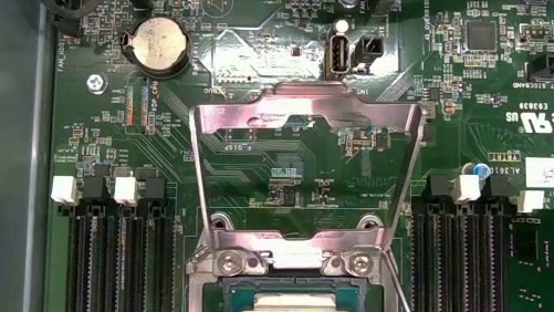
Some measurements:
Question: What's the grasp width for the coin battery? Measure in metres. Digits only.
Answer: 0.023

